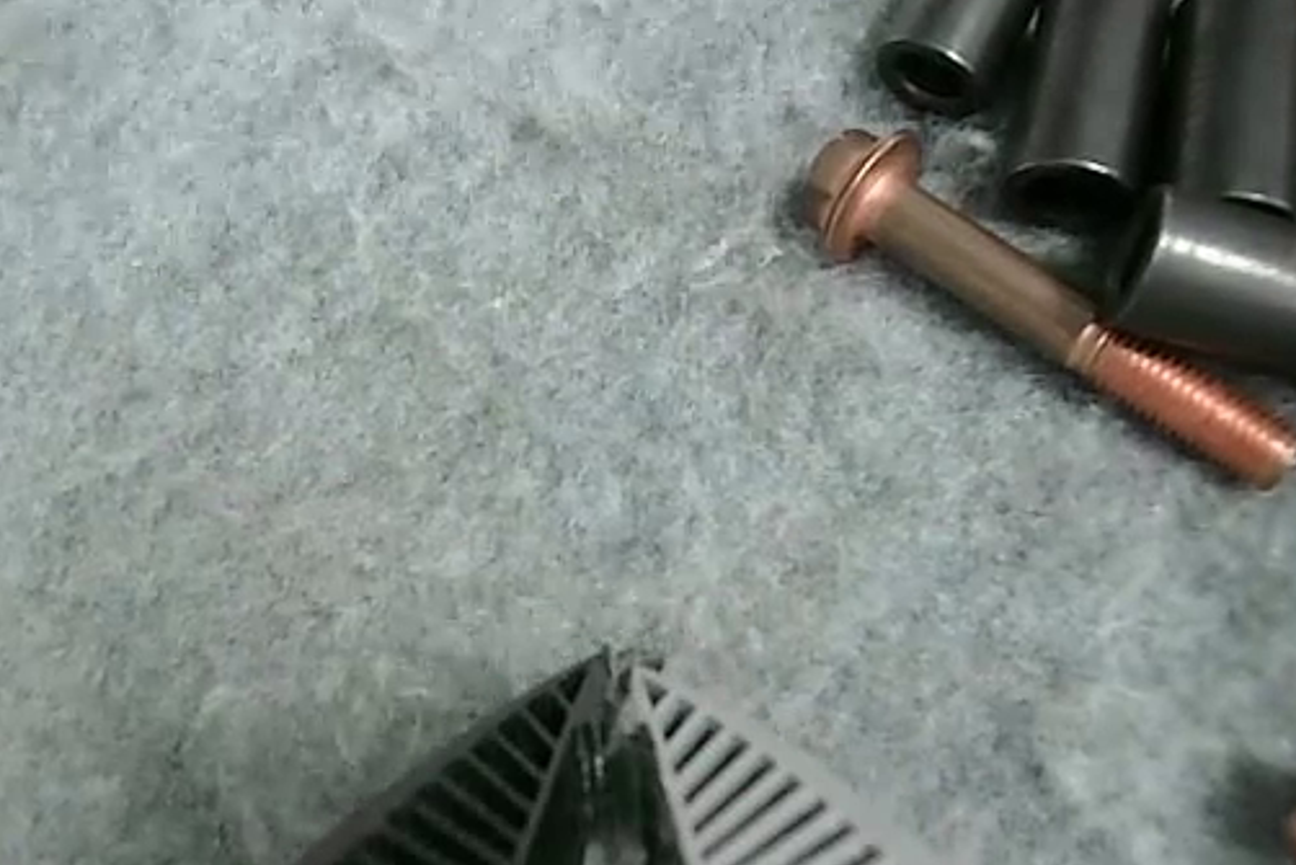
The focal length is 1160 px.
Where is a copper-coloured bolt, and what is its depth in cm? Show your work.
Pixel: (868, 197)
Edge pixels: (821, 156), (1236, 476)
Size in the image = √((1236 - 821)² + (476 - 156)²) = 524 px
True size ≈ 7.0 cm
Depth = focal length · true size / size in the image = 1160 · 7.0 / 524 = 15.5 cm
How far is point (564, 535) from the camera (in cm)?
17.3
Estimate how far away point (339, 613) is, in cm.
18.1
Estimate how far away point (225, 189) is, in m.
0.217
